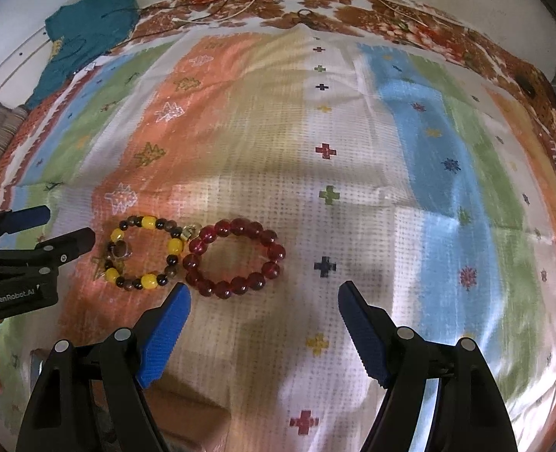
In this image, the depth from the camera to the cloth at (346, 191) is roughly 18.5 centimetres.
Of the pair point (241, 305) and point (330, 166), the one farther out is point (330, 166).
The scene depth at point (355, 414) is 12.0 centimetres.
